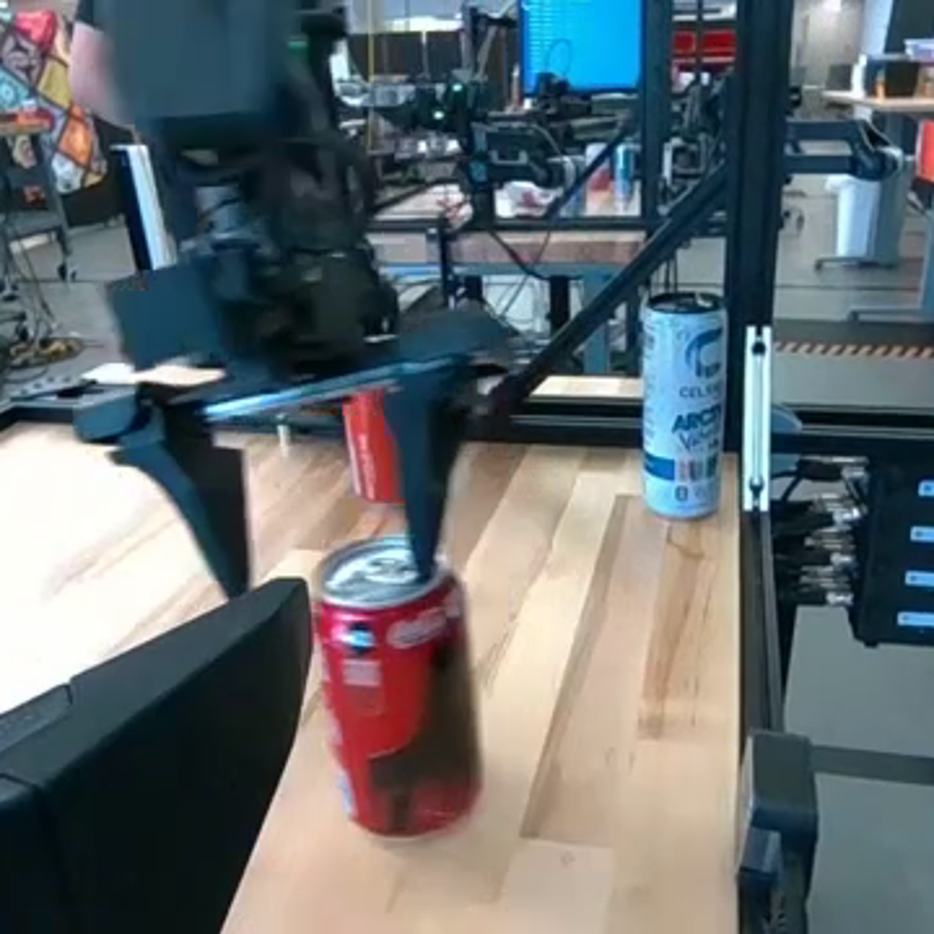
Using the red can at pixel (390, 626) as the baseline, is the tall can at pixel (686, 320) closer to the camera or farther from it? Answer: farther
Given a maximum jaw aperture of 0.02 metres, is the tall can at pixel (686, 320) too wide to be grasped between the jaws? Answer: yes
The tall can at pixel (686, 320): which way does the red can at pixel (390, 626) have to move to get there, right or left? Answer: right
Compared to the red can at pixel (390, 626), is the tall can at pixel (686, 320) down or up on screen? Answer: up
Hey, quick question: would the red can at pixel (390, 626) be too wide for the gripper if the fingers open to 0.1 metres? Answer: no
